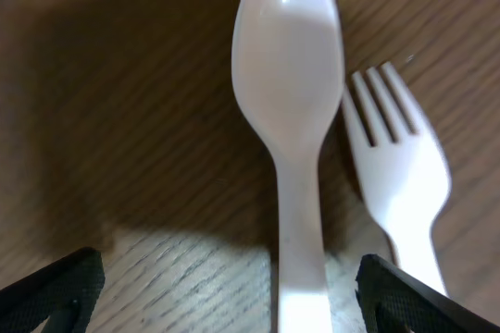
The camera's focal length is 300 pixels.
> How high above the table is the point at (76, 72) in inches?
0.0
